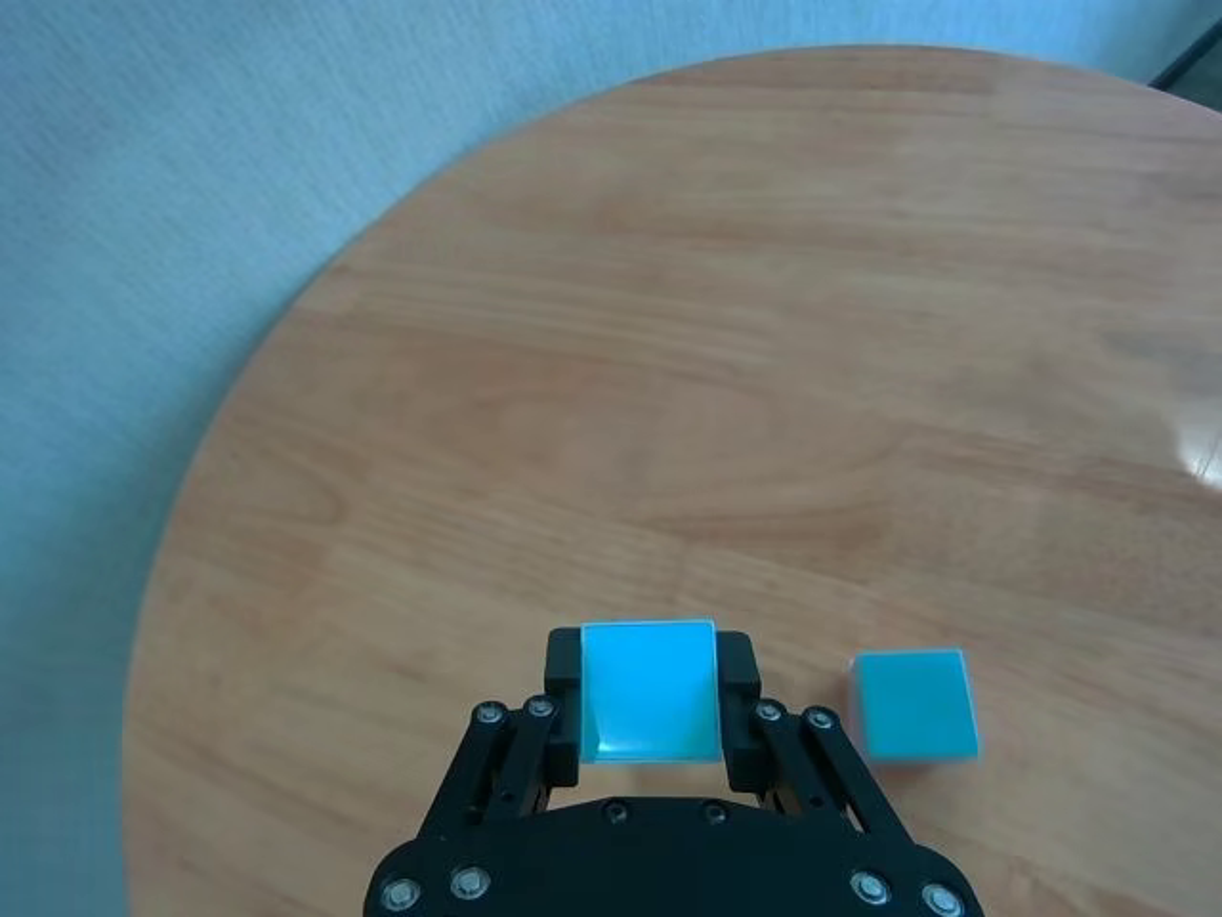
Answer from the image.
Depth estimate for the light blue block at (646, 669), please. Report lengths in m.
0.159 m.
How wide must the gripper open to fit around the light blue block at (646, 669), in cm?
2.8 cm.
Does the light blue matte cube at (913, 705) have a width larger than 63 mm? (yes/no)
No.
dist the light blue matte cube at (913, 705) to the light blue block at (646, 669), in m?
0.101 m.
